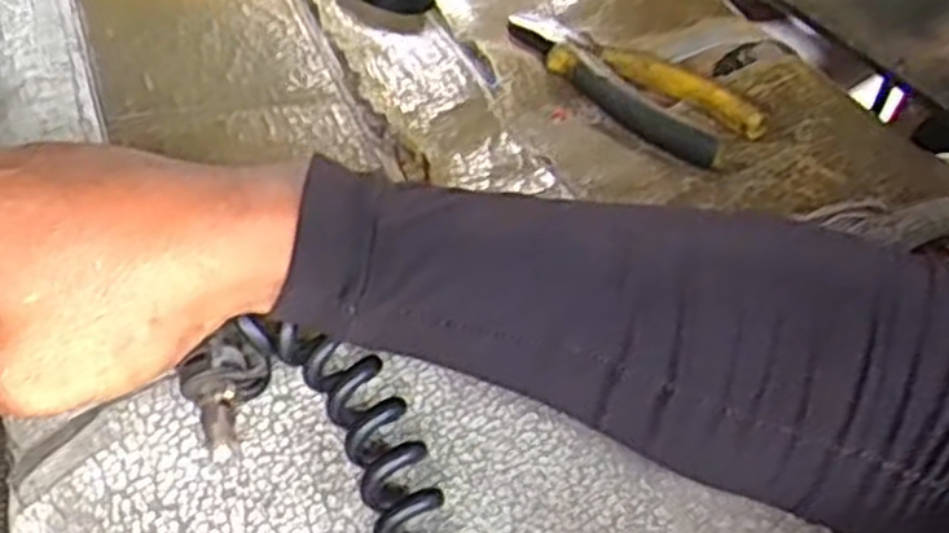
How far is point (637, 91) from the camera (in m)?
0.48
